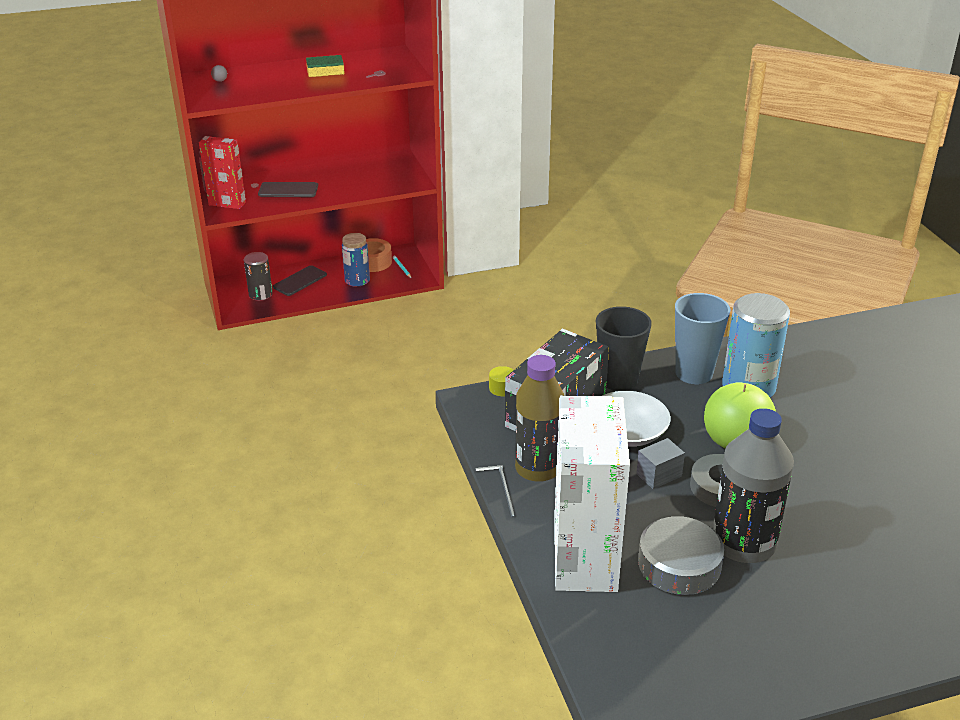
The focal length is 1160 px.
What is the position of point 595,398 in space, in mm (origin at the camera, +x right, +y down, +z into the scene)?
(115, 38, 1155)

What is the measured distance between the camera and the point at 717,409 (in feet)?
4.325

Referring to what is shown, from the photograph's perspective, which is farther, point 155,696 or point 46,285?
point 46,285

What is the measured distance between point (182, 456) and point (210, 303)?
643 millimetres

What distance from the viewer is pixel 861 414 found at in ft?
4.612

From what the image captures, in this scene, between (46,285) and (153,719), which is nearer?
(153,719)

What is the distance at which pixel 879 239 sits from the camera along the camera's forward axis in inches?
101.72

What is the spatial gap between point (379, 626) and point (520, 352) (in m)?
0.973

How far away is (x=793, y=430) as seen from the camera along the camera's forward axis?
138.2 centimetres

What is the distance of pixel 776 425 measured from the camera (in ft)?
3.698

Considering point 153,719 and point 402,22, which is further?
point 402,22

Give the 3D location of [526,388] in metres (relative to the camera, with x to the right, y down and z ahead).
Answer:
(0.050, 0.031, 1.254)

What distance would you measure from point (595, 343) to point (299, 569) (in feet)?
4.004

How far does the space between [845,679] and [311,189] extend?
7.449ft

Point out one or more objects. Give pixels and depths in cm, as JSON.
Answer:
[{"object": "hex key", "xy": [504, 484], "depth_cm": 130.1}, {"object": "box", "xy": [590, 493], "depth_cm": 109.7}]

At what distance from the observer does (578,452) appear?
108.8cm

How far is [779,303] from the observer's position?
1.382 m

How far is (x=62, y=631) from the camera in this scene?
2277mm
